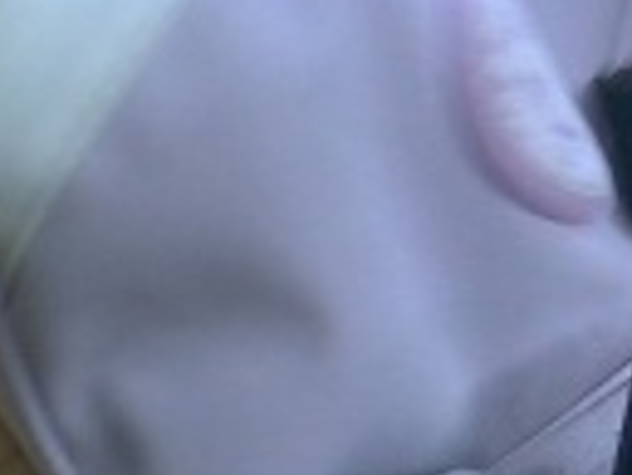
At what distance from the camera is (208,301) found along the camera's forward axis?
9.6 cm

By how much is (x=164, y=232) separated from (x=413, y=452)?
30 mm

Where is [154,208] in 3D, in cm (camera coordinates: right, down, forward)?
(-1.5, -0.3, 9.5)

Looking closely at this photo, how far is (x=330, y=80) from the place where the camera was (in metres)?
0.10

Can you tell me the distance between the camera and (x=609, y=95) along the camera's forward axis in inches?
4.47

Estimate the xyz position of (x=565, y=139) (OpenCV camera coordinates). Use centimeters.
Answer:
(2.3, -0.9, 11.1)

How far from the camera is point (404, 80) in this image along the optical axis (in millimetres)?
106

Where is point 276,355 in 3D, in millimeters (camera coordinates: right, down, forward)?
(-4, 11, 97)

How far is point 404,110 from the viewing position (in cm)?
10.6

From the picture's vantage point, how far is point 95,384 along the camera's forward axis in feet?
0.31

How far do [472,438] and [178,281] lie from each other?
0.101 feet

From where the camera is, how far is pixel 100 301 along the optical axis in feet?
0.31

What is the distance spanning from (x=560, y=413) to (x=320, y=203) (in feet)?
0.10

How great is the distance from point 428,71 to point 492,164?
0.036 feet

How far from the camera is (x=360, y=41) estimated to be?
105mm

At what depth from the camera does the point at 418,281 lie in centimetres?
10.2
